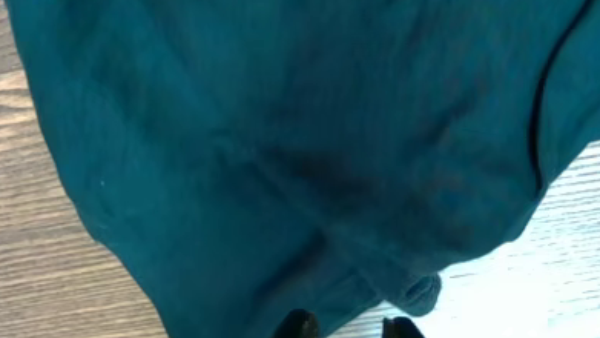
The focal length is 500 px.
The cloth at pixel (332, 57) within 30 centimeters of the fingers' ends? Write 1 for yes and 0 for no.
1
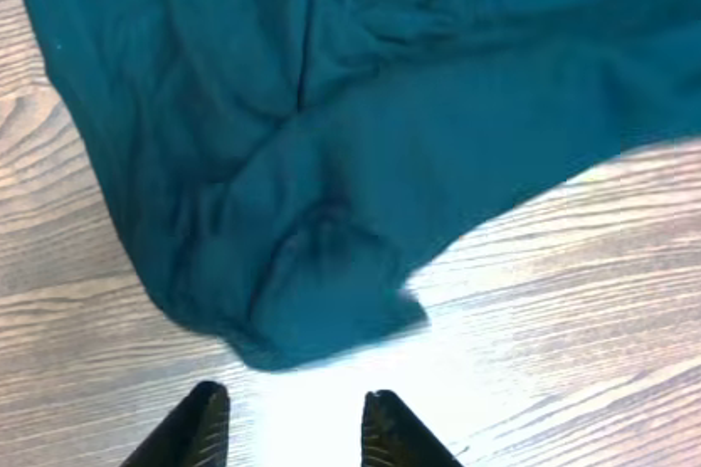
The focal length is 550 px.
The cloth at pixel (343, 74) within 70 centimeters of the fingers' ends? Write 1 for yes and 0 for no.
1
